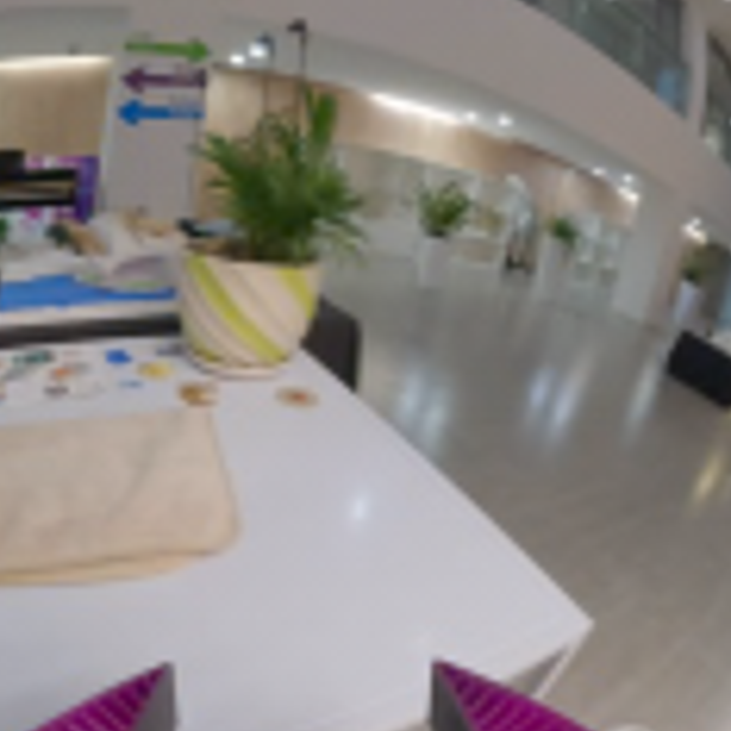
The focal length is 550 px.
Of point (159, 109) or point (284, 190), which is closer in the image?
point (284, 190)

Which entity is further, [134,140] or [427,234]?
[427,234]

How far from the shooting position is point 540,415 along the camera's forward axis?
2952 mm

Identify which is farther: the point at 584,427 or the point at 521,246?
the point at 521,246

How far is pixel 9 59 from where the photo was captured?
3.736 meters

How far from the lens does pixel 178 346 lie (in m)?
0.711

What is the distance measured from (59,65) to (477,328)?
459.8 cm

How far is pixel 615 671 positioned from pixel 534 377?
94.53 inches

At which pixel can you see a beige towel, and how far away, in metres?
(15, 496), 0.337 metres

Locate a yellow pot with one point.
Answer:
[259, 259]

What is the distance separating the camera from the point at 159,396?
22.39 inches

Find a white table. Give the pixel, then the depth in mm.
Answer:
(296, 552), 385 mm

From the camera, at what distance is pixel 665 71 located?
521.7 cm

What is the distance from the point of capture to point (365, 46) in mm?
3832

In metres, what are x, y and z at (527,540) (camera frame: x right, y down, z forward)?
(0.597, 0.603, 1.836)

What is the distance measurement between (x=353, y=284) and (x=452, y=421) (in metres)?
2.537

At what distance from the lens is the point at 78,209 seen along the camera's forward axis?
132.34 inches

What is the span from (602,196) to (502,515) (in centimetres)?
626.6

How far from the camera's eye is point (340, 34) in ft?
11.816

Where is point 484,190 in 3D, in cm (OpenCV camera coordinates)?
(154.9, -229.7, 672.1)
